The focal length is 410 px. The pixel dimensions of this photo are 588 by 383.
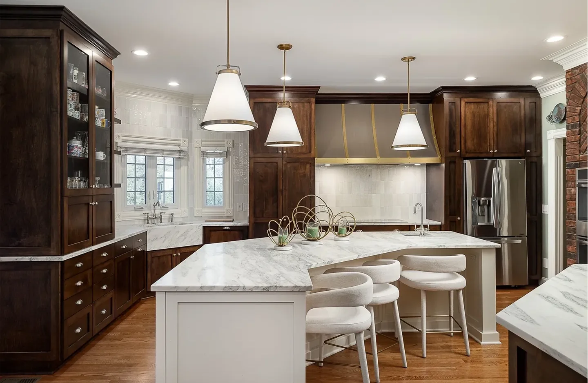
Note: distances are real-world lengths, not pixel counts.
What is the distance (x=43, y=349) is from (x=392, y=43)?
12.7 ft

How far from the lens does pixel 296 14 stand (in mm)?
3182

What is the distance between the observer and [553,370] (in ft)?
3.98

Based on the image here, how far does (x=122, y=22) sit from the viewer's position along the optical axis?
330 cm

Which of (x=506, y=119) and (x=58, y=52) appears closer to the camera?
(x=58, y=52)

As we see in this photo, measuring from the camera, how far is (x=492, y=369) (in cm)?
302

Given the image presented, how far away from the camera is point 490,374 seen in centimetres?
294

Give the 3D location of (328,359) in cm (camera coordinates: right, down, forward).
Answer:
(27, 133, 322)

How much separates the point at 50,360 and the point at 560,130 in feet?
19.3

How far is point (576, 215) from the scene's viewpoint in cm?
414

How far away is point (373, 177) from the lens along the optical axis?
6152 millimetres

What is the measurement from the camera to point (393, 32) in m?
3.60

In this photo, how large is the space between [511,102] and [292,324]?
16.0ft

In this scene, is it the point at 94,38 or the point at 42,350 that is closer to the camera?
the point at 42,350

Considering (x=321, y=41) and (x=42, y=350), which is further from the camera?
(x=321, y=41)

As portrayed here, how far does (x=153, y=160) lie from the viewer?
5680 millimetres

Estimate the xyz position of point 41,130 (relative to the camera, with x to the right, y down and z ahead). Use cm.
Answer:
(-185, -45, 298)

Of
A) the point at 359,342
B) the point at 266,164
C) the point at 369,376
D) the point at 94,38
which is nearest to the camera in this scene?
the point at 359,342

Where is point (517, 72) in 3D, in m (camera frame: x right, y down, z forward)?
(2.66, -1.42, 4.85)

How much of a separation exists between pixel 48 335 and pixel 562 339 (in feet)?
10.4

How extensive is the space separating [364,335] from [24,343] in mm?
2644

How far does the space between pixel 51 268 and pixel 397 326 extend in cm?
257

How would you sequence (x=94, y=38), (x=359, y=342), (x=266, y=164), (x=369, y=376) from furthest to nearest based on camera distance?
(x=266, y=164)
(x=94, y=38)
(x=369, y=376)
(x=359, y=342)
